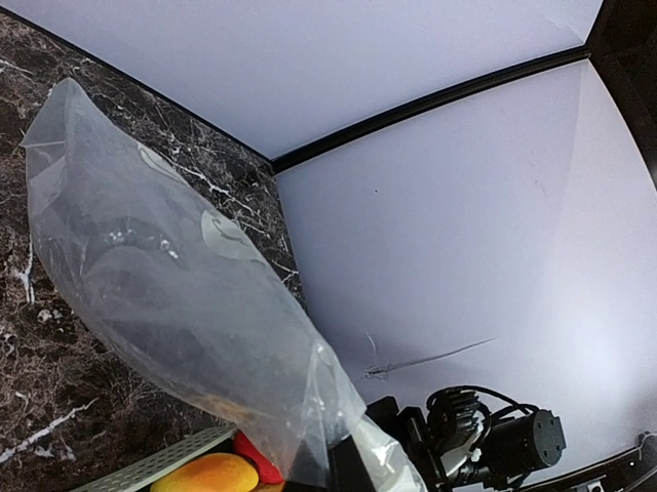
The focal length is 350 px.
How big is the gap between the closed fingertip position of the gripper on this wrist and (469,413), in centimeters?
19.1

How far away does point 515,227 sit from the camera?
0.73m

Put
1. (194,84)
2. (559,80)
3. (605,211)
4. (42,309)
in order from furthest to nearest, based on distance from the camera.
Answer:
(559,80) → (605,211) → (194,84) → (42,309)

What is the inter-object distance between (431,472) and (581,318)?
0.65m

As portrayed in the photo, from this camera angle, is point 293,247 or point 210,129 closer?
point 210,129

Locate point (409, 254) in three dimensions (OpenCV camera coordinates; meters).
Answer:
(0.214, 0.017, 0.824)

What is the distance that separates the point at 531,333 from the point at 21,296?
0.90m

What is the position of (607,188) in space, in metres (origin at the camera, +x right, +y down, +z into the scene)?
(0.696, -0.144, 0.647)

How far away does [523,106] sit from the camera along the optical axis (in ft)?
2.45

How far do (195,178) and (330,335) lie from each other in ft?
1.67

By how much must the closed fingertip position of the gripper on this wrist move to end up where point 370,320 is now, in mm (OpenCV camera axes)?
(120, 123, 746)

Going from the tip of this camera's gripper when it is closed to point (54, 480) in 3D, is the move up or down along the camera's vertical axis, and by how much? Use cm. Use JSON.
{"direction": "down", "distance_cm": 15.5}

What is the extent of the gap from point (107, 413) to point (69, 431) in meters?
0.05

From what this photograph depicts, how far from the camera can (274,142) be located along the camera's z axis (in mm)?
867

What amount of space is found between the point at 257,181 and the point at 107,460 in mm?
645

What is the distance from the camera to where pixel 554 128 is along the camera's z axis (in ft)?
2.33

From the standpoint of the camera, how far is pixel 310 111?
2.558ft

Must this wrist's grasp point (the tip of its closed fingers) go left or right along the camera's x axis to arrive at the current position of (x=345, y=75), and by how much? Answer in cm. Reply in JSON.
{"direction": "right", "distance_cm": 5.2}

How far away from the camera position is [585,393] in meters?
0.61

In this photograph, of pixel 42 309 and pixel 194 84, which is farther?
pixel 194 84

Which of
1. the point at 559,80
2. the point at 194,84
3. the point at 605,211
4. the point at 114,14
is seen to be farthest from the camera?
the point at 559,80

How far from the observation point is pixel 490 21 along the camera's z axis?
1.887 feet

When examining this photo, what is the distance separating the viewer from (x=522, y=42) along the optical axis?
65.1 centimetres

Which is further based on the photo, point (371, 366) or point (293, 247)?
point (293, 247)

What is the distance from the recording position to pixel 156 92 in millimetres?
543

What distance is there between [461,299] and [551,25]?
0.71 m

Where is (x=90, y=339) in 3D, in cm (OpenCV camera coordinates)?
(-23.8, 9.6, 30.6)
